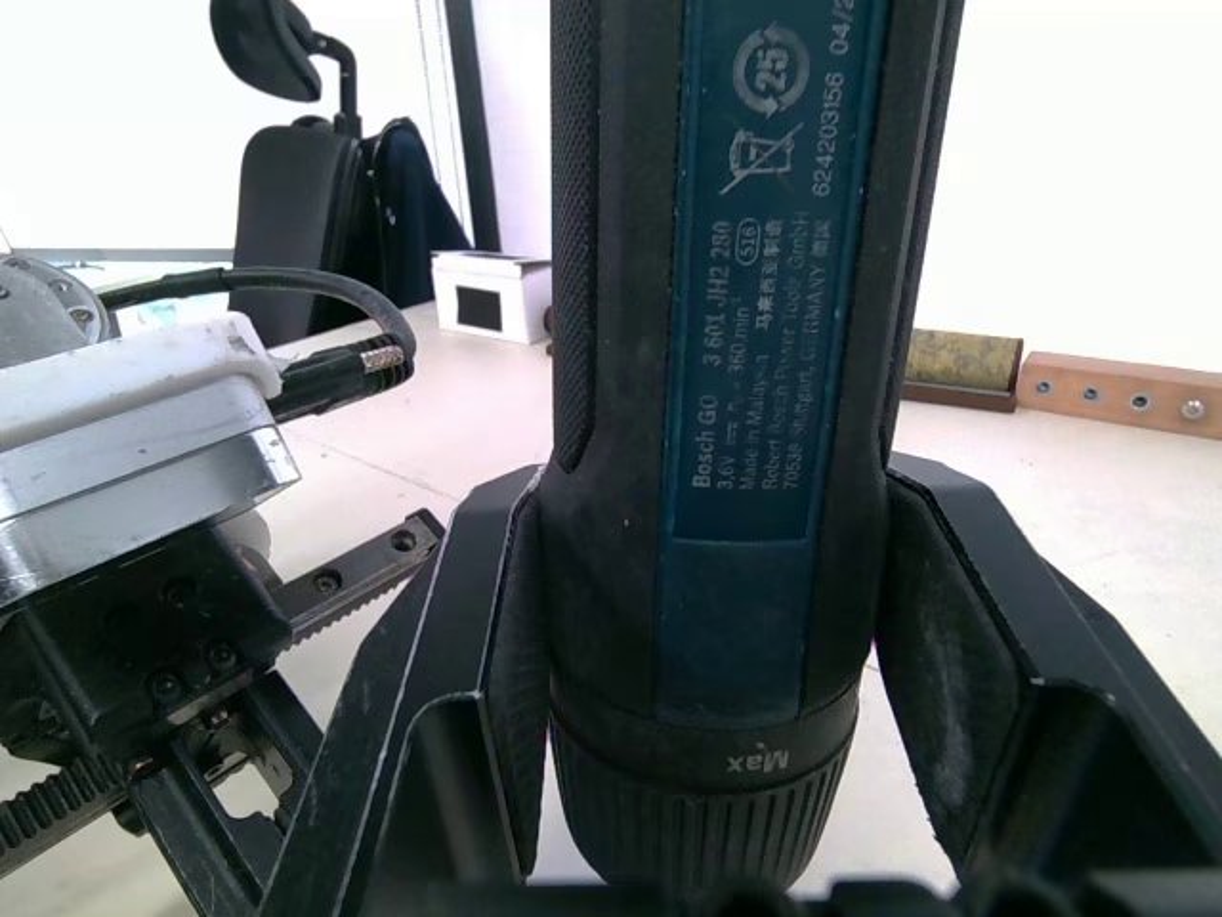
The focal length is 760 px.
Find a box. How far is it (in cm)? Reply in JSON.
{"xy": [493, 295], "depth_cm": 74.1}
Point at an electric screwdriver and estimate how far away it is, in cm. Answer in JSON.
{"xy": [745, 148], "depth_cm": 6.1}
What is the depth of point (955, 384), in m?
0.549
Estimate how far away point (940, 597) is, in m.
0.068
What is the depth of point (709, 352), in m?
0.065
